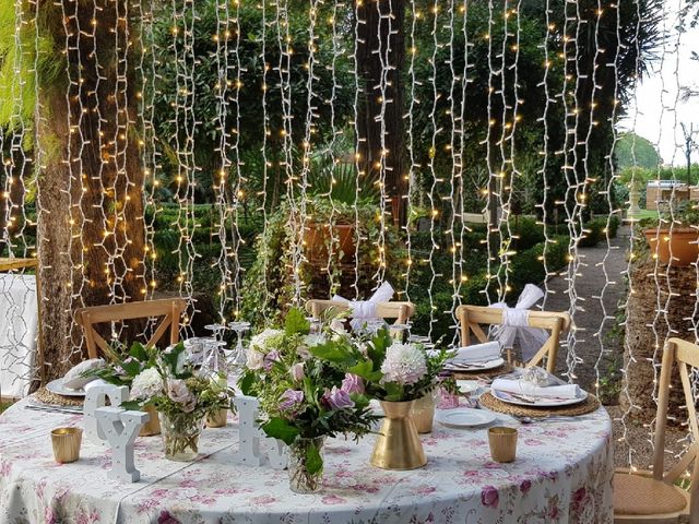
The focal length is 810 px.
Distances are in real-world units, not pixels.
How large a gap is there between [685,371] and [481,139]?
5138mm

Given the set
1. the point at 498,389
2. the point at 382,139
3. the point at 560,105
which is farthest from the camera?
the point at 560,105

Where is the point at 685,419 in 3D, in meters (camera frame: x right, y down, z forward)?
(1.60, 0.75, 3.87)

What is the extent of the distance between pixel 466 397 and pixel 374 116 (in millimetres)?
2939

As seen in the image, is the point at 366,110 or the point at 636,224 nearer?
the point at 636,224

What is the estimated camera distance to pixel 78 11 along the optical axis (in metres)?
3.91

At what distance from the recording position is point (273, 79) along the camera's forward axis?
14.1 feet

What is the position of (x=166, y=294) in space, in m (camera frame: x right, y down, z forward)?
(-1.61, 0.28, 7.14)

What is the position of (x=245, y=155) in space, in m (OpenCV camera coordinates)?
(-0.69, -0.71, 5.41)

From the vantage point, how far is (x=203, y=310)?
5.05 m

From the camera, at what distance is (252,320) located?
15.0 feet

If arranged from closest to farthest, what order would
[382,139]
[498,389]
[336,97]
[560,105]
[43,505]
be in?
[43,505]
[498,389]
[382,139]
[336,97]
[560,105]

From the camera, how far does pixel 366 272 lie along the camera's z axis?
4.14 meters

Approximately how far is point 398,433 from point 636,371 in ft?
8.80

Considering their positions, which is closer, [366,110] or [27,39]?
[27,39]

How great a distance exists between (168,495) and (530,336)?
1.84 m

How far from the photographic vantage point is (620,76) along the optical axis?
595 centimetres

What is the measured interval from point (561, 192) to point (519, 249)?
86 centimetres

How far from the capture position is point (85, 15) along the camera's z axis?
3.92m

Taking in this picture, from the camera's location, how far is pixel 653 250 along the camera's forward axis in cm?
378

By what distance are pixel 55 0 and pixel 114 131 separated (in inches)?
26.3

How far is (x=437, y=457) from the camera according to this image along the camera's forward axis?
5.75ft
